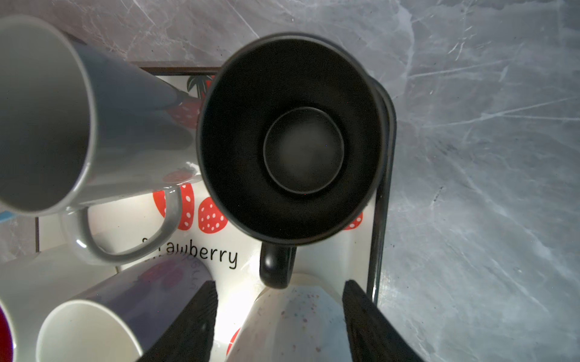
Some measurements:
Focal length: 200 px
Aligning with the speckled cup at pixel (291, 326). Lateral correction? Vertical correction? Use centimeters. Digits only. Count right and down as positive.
0.6, 3.7
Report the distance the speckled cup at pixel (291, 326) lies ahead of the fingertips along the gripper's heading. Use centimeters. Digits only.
0.5
